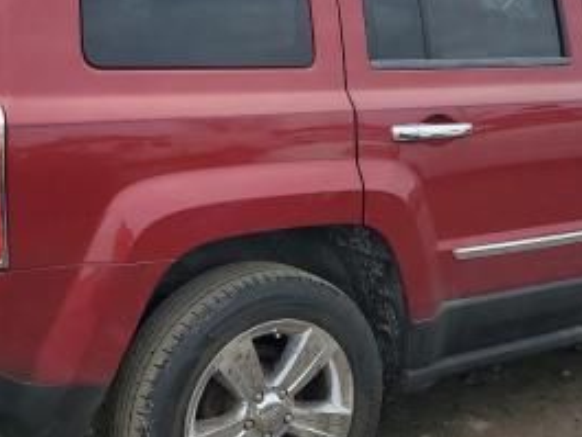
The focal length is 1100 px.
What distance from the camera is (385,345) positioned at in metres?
3.39

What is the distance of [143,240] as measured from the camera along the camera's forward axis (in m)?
2.72

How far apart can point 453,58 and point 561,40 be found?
1.54 ft

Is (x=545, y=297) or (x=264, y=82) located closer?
(x=264, y=82)

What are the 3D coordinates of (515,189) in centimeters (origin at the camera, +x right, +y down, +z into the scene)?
(69, -9, 337)

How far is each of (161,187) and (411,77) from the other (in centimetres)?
86

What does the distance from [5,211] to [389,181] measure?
3.51ft

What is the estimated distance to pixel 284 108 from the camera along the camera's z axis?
2.90 m

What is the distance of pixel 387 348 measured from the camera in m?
3.39

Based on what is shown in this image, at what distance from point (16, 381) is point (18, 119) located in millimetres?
634

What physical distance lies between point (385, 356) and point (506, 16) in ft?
3.72

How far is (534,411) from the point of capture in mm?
3985

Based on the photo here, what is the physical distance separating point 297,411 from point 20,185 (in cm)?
102

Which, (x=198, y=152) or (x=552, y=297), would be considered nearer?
(x=198, y=152)

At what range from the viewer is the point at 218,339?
112 inches

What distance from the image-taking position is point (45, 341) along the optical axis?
269 cm

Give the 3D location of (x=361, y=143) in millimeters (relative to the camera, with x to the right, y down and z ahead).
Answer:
(194, -206, 3025)

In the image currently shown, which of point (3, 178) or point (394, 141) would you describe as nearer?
point (3, 178)

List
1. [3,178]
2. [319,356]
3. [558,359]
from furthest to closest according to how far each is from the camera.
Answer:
[558,359] → [319,356] → [3,178]

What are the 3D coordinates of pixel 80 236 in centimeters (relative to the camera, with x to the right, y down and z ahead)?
(-50, 4, 266)

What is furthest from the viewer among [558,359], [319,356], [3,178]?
[558,359]

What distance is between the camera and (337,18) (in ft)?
10.00

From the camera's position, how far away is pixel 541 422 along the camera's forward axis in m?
3.89
